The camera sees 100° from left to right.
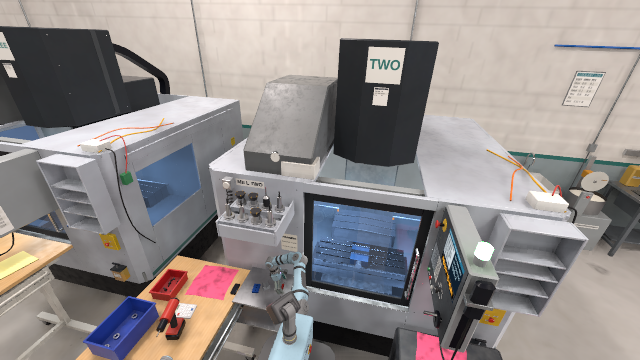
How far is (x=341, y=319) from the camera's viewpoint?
7.167ft

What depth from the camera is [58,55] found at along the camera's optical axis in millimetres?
2292

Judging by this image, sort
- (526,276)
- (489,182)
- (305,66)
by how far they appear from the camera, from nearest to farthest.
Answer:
(526,276), (489,182), (305,66)

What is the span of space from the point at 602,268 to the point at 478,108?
105.01 inches

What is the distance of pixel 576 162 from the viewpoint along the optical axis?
3981 millimetres

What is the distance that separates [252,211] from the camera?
4.936 ft

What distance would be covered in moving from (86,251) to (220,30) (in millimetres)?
3531

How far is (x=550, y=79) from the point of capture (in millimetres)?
3605

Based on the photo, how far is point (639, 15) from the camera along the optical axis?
3.146 meters

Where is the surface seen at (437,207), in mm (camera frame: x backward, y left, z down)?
(-1557, -675, 158)

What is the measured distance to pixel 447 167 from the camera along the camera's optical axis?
195.1 centimetres

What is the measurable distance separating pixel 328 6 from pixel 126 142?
3144 mm

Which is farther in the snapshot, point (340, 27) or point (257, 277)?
point (340, 27)

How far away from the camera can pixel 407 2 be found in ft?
11.720

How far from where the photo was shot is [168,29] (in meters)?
4.431

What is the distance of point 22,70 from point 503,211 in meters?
3.661

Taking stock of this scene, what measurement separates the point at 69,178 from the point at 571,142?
5831mm

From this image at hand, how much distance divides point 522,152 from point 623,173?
54.21 inches

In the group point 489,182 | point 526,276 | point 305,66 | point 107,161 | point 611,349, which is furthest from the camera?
point 305,66

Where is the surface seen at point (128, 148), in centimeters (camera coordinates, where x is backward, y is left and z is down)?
(-215.4, 152.1, -25.0)

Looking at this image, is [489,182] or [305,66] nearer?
[489,182]

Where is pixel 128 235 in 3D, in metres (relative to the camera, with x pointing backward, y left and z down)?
(-2.313, 1.633, 0.473)

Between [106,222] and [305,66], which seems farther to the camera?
[305,66]
